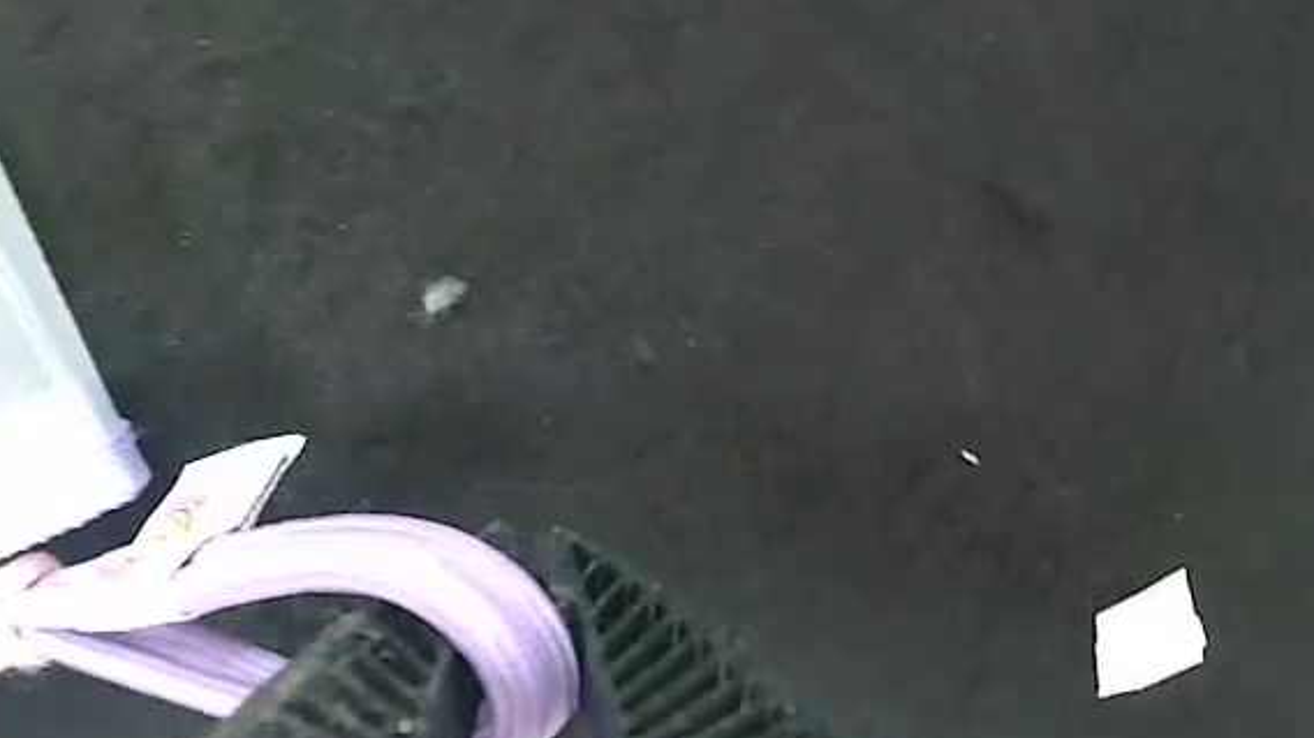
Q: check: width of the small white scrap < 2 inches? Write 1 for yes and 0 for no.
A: 1
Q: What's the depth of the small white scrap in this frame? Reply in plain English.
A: It's roughly 8.7 inches from the lens.
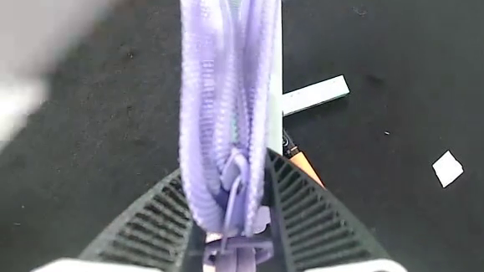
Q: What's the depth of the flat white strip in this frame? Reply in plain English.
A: It's roughly 12.2 inches from the lens.
